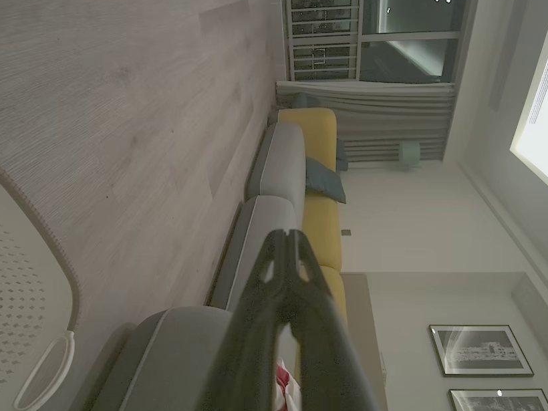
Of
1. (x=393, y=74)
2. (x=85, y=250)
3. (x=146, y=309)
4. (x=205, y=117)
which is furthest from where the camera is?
(x=393, y=74)

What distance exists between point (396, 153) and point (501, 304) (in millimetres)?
2326

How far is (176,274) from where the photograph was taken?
3.829 feet

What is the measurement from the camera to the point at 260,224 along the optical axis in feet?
5.96

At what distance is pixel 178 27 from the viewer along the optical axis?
1.22 m

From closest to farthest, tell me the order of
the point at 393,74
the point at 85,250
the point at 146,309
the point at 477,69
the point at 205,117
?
the point at 85,250 < the point at 146,309 < the point at 205,117 < the point at 477,69 < the point at 393,74

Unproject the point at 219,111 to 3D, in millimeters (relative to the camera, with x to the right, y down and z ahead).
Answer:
(-288, -494, 1727)

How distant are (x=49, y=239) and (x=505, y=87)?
4632 millimetres

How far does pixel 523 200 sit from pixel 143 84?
381.5cm

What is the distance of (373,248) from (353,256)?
236 mm

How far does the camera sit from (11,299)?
1.564ft

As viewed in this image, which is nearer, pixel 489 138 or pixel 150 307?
pixel 150 307

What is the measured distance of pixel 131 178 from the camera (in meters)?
0.91

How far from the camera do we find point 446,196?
3.74 meters

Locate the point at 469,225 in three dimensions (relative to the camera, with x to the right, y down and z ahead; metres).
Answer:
(2.041, 0.211, 3.278)

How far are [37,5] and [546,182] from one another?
147.32 inches

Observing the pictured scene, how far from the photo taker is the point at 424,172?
425.7 centimetres

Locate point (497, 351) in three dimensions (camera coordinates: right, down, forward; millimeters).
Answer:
(1767, 1165, 2451)

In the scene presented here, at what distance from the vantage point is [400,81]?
4.41 metres

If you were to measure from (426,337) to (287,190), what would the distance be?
1.71 meters

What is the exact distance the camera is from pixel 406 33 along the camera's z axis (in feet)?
13.40

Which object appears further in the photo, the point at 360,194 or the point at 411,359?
the point at 360,194

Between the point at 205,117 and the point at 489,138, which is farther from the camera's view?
the point at 489,138
